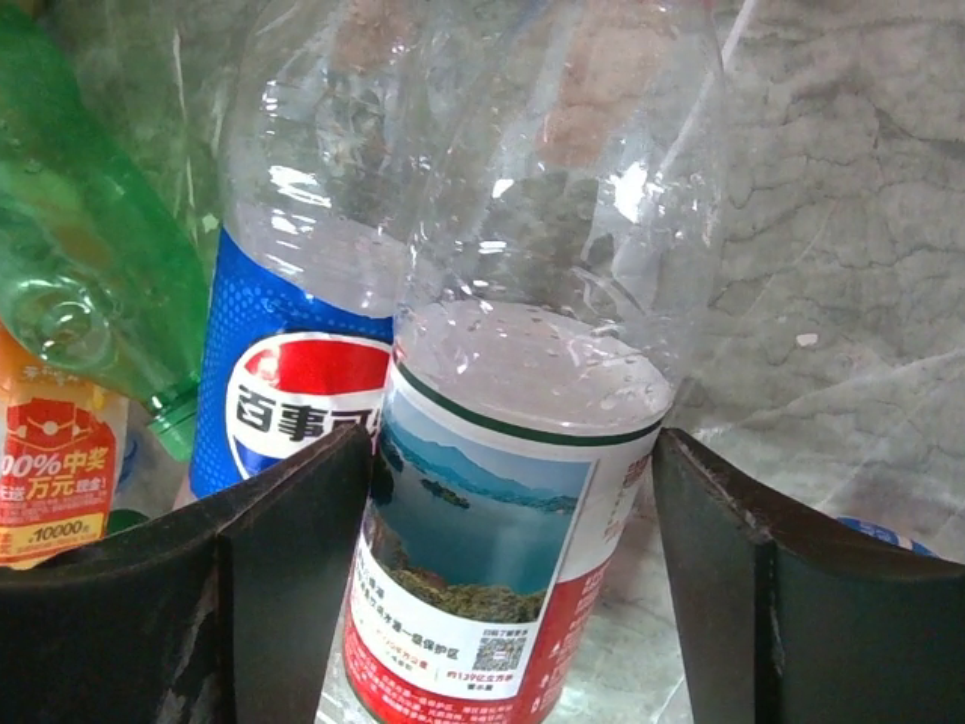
Compute the lateral displacement of the green bottle at [67, 242] from the center of the fingertips. No need to be exact. Answer: 14 cm left
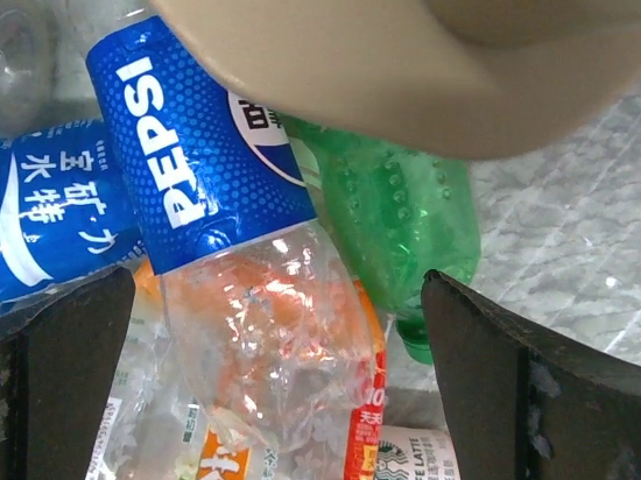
Compute the lateral displacement of the green bottle at [391, 195] from the center of the fingertips. No need to be exact. Answer: 4 cm right
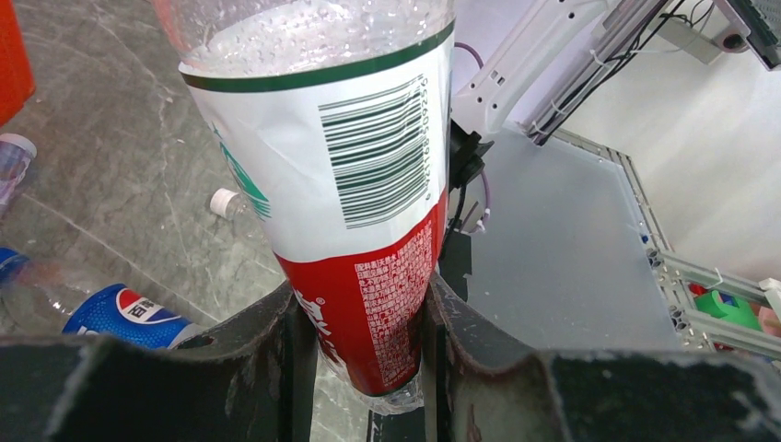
Compute the lateral displacement of the Pepsi bottle at [61, 296] from the center of the fingertips. No need to be exact. Answer: 29 cm left
